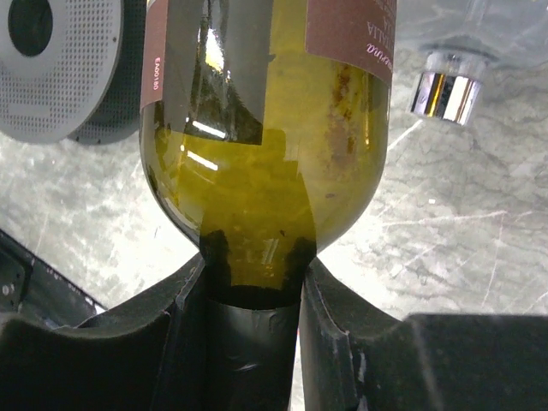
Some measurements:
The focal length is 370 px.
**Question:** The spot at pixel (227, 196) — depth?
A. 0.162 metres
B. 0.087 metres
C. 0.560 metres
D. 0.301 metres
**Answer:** B.

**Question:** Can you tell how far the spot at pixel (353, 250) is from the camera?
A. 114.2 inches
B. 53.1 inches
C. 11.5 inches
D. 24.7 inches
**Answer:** C.

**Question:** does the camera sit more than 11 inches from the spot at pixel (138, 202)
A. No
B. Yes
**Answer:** B.

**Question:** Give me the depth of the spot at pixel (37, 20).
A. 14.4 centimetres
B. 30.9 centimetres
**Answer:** B.

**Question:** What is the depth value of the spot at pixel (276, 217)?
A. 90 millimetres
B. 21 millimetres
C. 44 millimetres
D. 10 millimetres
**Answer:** A.

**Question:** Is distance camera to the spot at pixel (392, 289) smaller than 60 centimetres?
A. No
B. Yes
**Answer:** B.

